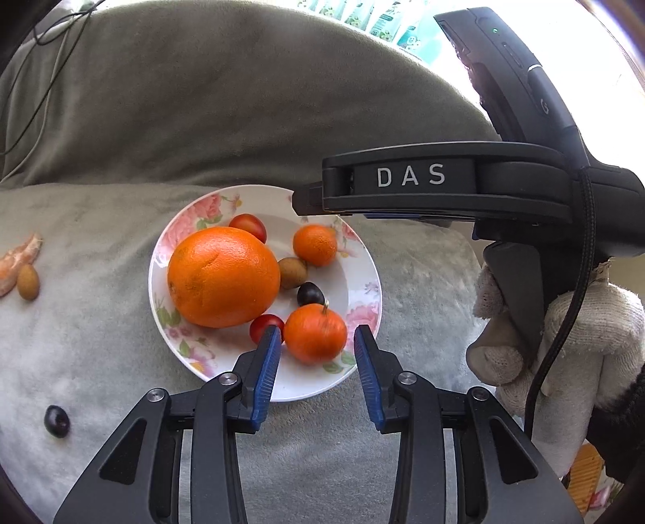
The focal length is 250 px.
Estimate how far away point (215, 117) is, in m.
0.196
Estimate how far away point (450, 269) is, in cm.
31.4
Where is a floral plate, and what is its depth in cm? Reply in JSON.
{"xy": [350, 284], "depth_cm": 21.0}
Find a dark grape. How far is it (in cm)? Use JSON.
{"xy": [310, 293], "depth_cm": 18.8}
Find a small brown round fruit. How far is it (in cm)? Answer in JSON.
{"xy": [292, 268], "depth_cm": 19.1}
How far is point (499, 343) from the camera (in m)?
0.084
